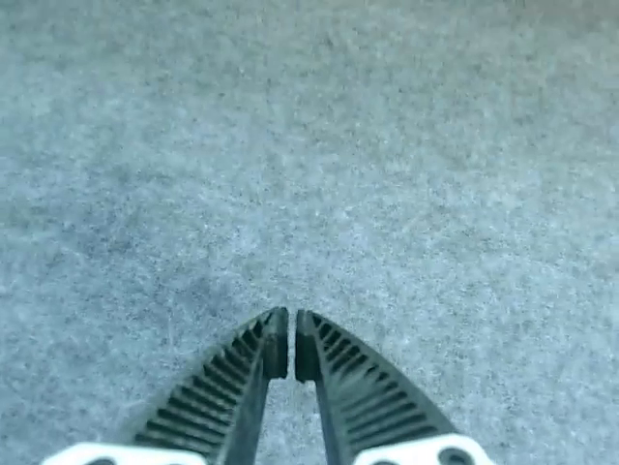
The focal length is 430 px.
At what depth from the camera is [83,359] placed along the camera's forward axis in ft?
0.606

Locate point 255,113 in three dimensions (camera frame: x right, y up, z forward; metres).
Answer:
(-0.037, 0.069, 0.253)

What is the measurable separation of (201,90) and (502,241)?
189mm

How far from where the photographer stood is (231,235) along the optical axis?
0.215 m

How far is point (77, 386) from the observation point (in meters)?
0.180

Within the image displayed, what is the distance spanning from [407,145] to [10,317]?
0.706 feet

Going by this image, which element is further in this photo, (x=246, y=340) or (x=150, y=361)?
(x=150, y=361)

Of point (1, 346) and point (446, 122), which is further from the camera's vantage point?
point (446, 122)

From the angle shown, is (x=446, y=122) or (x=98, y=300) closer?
(x=98, y=300)

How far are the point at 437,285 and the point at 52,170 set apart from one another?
0.203 metres

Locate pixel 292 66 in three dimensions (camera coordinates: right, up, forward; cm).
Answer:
(-1.7, 10.4, 27.2)

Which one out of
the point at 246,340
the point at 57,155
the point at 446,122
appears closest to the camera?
the point at 246,340

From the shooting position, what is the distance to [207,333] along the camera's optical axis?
0.193 metres

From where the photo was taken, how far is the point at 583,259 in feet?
0.755

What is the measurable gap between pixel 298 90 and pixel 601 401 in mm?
224

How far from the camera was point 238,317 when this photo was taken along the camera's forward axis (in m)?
0.197

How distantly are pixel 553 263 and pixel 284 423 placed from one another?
156mm

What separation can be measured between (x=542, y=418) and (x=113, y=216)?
219 millimetres

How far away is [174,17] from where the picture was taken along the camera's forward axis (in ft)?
0.924

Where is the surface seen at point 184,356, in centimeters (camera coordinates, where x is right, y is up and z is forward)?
(-5.8, -5.3, 18.8)

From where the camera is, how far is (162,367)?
18.6cm

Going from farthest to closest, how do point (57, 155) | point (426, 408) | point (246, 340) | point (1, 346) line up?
1. point (57, 155)
2. point (1, 346)
3. point (246, 340)
4. point (426, 408)

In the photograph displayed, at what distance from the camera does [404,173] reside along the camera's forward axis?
0.801 feet
